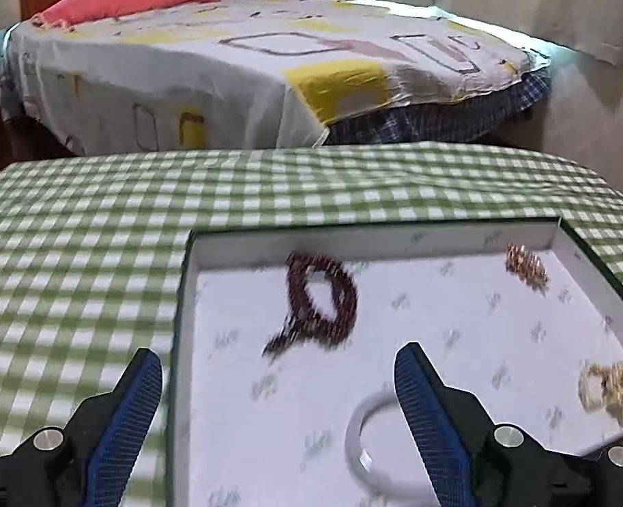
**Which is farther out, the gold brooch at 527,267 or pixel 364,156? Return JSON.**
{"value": "pixel 364,156"}

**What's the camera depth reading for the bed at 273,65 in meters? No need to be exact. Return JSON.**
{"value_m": 0.58}

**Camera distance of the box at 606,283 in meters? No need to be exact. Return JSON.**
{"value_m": 0.28}

